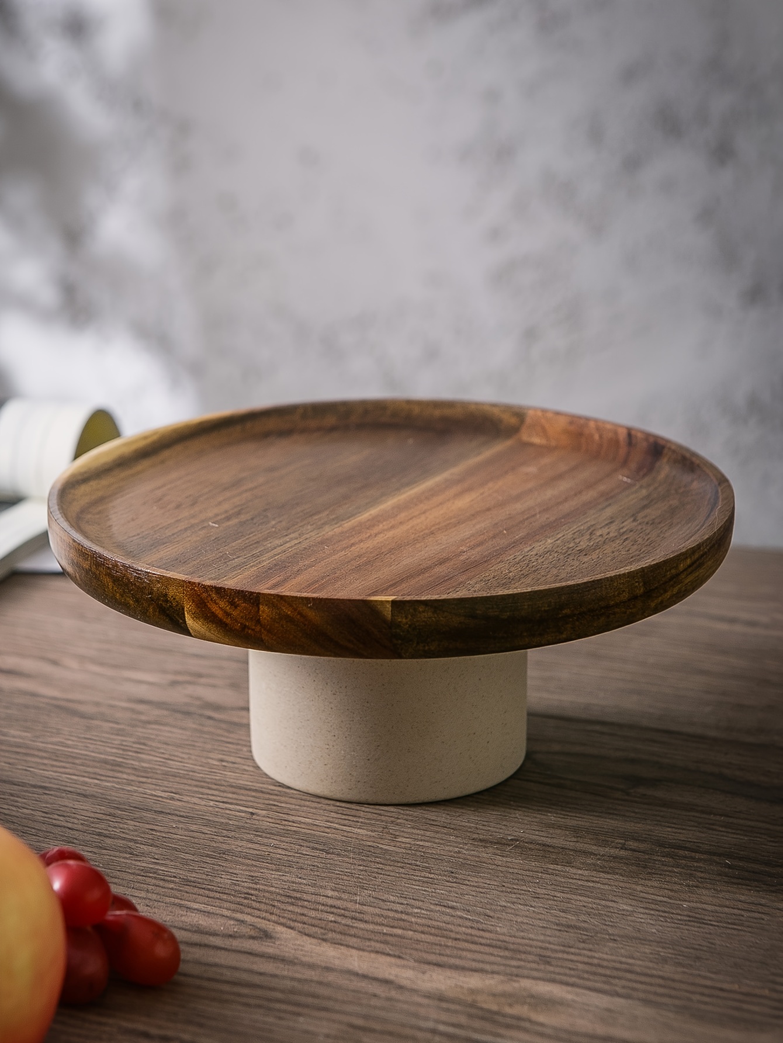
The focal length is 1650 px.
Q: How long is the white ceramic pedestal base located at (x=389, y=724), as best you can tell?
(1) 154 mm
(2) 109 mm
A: (2) 109 mm
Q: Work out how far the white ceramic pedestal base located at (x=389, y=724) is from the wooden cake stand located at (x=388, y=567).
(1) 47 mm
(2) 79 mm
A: (2) 79 mm
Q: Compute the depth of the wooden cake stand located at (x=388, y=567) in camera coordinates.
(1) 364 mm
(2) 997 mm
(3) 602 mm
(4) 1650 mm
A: (3) 602 mm
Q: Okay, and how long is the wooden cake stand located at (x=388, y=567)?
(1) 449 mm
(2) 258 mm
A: (2) 258 mm
